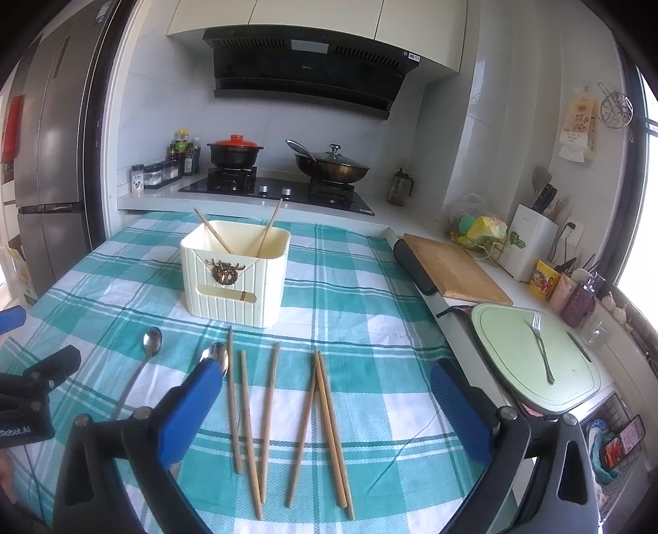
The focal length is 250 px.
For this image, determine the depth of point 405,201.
Looks like 120.6 cm.

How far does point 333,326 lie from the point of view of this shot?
It's 43.0 cm away.

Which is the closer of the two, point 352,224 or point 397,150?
It's point 352,224.

